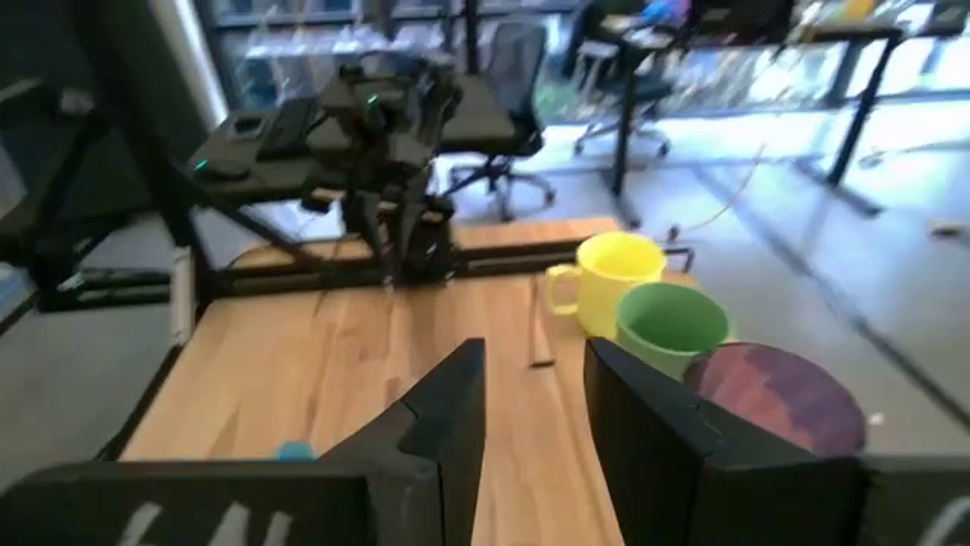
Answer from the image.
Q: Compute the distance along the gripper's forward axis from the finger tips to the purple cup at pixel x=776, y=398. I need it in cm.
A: Around 14.9 cm.
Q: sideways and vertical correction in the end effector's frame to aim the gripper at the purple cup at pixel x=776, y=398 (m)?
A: 0.156 m to the right and 0.115 m down.
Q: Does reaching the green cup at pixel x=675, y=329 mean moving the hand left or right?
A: Right.
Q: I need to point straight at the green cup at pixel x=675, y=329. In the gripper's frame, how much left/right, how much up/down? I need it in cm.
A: 14.3 cm to the right and 13.8 cm down.
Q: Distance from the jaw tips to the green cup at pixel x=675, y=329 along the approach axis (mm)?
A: Around 282 mm.
